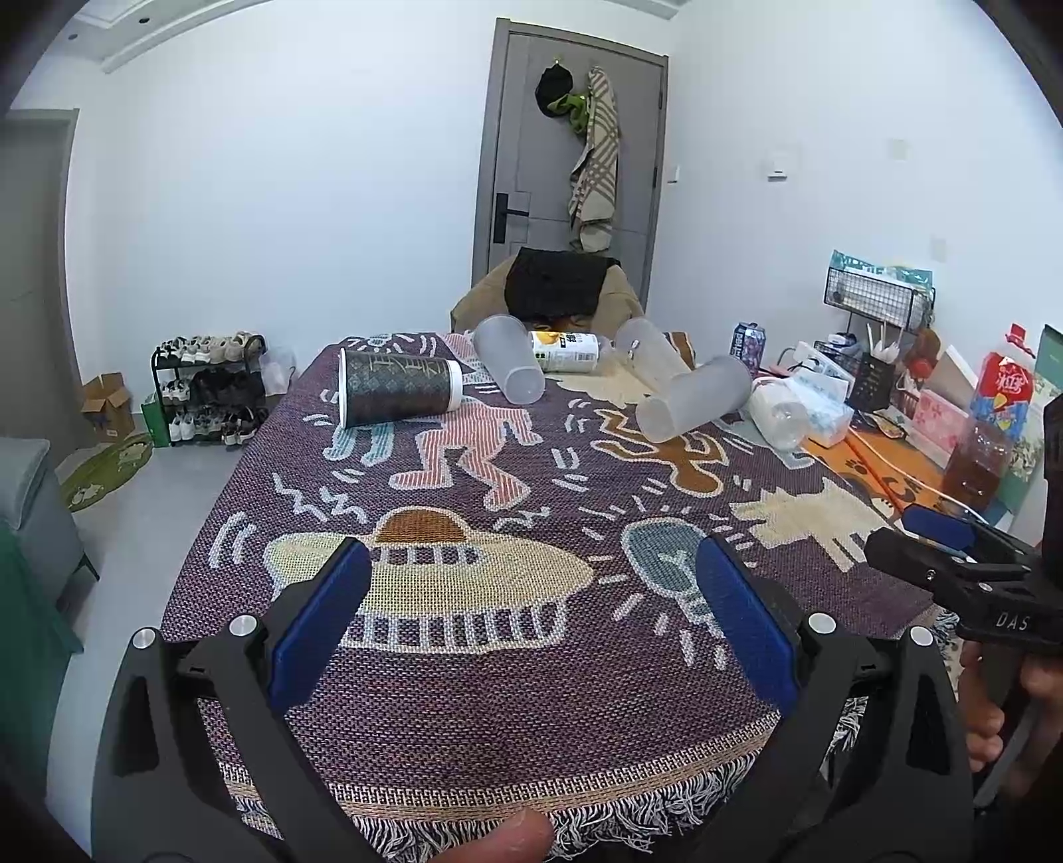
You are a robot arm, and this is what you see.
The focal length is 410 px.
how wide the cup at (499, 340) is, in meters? around 0.066m
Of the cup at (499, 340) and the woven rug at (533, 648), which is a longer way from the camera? the cup
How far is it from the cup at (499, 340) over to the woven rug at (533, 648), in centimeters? around 43.5cm
